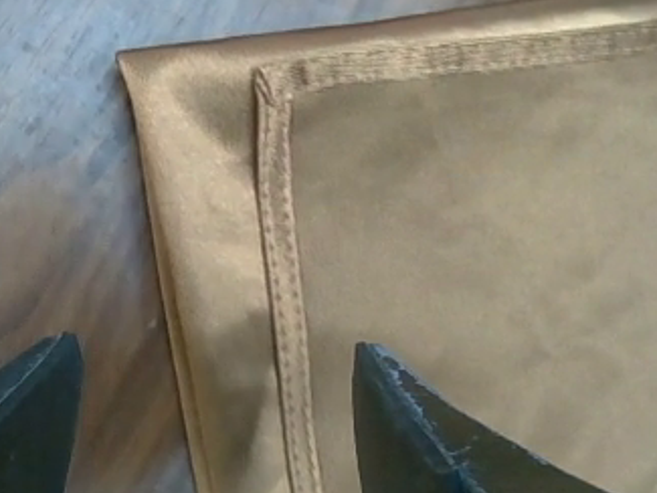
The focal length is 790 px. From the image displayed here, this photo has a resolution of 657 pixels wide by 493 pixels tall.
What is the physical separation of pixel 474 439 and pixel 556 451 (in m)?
0.123

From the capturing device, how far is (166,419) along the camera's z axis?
0.177 m

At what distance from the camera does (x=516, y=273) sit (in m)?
0.204

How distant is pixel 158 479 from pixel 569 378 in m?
0.108

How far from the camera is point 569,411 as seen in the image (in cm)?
21.2

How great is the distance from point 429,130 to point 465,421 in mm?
103

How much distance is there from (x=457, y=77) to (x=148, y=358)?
10.1 cm

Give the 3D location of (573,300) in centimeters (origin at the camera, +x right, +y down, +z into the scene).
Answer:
(6.3, 1.4, 21.0)

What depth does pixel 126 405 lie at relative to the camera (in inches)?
6.82

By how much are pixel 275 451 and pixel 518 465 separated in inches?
4.06

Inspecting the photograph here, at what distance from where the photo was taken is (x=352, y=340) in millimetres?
191

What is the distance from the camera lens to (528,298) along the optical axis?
20.6 centimetres

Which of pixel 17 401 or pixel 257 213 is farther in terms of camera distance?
pixel 257 213

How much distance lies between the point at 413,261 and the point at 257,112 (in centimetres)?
5.3

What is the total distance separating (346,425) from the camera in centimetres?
19.2

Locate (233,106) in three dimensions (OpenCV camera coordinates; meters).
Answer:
(-0.022, -0.032, 0.177)

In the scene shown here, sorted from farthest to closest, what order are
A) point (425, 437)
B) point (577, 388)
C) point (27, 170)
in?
point (577, 388)
point (27, 170)
point (425, 437)

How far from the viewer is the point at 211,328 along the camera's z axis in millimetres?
179

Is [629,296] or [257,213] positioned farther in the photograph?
[629,296]

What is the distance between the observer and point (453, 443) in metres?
0.097

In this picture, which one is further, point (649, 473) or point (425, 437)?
point (649, 473)

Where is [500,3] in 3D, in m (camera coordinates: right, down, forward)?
(0.043, -0.061, 0.200)

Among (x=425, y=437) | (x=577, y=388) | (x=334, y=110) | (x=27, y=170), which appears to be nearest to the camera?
(x=425, y=437)
